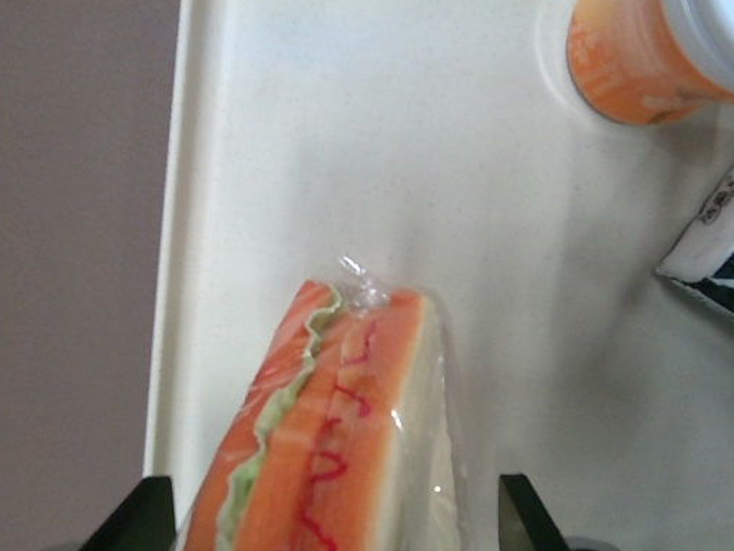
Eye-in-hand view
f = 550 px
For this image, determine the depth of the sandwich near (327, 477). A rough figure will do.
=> 5 inches
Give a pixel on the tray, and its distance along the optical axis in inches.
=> (343, 132), 7 inches
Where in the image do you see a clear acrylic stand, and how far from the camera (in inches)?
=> Clear acrylic stand not visible
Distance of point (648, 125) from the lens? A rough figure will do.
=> 7 inches
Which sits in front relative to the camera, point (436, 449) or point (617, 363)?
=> Point (436, 449)
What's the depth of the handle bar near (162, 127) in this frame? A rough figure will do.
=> Not in view
